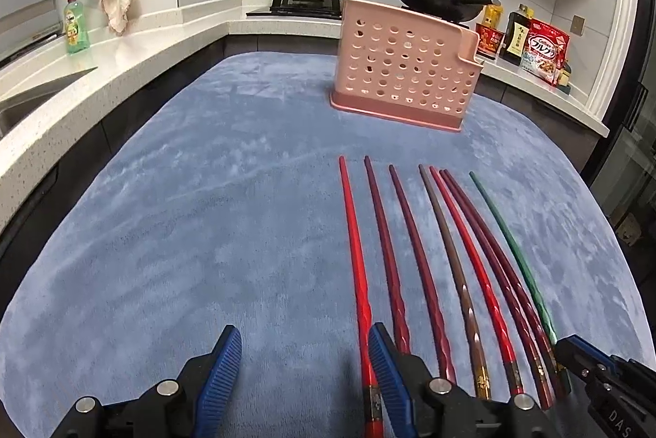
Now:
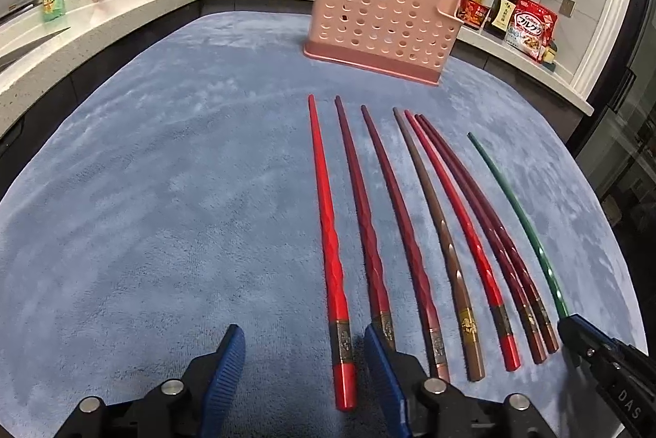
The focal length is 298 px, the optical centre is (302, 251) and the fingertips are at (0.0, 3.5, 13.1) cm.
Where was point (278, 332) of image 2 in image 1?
[320, 395]
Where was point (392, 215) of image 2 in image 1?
[419, 282]
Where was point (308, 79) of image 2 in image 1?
[338, 135]
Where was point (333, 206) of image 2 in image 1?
[366, 276]
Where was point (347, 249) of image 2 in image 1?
[379, 318]
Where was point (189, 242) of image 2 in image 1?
[238, 315]
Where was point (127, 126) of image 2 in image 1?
[165, 186]
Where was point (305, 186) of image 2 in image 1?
[341, 257]
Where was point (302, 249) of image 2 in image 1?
[340, 321]
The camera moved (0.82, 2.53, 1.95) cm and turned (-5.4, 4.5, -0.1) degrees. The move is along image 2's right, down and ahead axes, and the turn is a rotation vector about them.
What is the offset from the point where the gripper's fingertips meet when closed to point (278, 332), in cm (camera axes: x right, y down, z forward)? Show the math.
Match in image 1: (320, 395)
Lens distortion: too large to triangulate
Depth ≈ 12.7 cm
Right of the camera = (x - centre x) × depth / focal length = (278 - 302) × 12.7 / 298 = -1.0 cm
Down from the camera = (y - centre y) × depth / focal length = (332 - 251) × 12.7 / 298 = 3.5 cm
Offset = (right, down, depth) - fingertips = (-1.0, 3.5, 12.7) - (0.0, 3.5, 13.1) = (-1.0, 0.0, -0.4) cm
Between the fingers? yes
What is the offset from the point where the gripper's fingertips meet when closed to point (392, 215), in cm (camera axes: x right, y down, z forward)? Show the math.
Match in image 1: (419, 282)
Lens distortion: too large to triangulate
Depth ≈ 17.6 cm
Right of the camera ≈ 5.5 cm
Down from the camera ≈ -2.2 cm
Offset = (right, down, depth) - fingertips = (5.5, -2.2, 17.6) - (0.0, 3.5, 13.1) = (5.5, -5.7, 4.5) cm
Between the fingers? no
